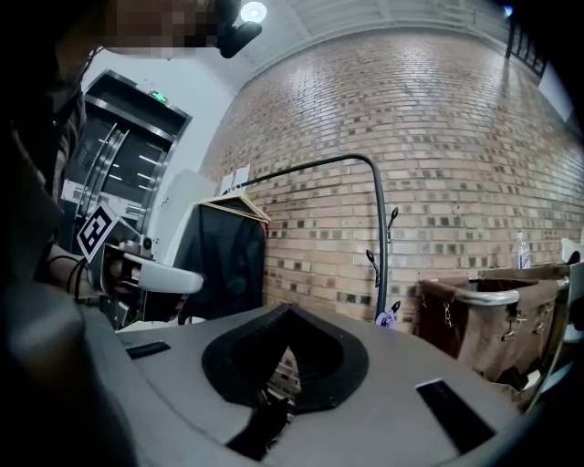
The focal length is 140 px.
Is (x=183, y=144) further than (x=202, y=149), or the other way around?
(x=202, y=149)

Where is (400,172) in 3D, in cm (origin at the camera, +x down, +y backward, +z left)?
(-31.2, -56.9, -55.3)

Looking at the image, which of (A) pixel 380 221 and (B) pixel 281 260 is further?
(B) pixel 281 260

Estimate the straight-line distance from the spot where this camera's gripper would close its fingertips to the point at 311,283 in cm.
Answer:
64.5

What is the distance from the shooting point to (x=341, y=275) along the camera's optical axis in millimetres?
637

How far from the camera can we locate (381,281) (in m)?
0.36

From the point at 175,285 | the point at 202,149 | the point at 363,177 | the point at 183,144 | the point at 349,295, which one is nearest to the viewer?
the point at 175,285

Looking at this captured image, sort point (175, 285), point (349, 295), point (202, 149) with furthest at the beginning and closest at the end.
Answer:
point (202, 149)
point (349, 295)
point (175, 285)

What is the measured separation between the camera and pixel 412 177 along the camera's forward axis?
0.53 m

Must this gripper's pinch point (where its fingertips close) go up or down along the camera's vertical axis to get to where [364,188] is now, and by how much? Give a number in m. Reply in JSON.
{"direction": "up", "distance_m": 0.290}

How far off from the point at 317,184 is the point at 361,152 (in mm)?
330

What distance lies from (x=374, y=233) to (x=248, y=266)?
689 mm

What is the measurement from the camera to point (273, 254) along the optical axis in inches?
34.21

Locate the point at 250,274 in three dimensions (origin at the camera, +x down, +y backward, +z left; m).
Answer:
(0.234, -0.769, 0.239)

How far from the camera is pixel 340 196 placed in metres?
0.71

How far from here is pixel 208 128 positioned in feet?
6.75

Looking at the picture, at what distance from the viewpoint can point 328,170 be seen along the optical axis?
0.78 metres

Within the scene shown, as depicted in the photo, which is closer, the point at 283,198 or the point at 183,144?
the point at 283,198

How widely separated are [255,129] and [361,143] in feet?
4.09

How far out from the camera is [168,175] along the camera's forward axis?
1.62m

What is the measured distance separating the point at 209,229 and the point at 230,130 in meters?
1.94

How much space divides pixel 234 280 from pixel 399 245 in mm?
855

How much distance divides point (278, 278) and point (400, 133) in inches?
44.97

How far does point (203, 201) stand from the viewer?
695 millimetres

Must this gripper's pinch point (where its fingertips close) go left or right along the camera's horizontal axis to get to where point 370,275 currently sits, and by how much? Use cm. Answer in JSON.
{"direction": "right", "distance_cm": 36.8}

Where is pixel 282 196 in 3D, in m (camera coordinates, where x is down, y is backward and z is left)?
(-0.254, -0.924, 0.064)

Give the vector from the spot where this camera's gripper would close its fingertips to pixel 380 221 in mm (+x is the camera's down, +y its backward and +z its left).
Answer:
(-93, -289, -290)
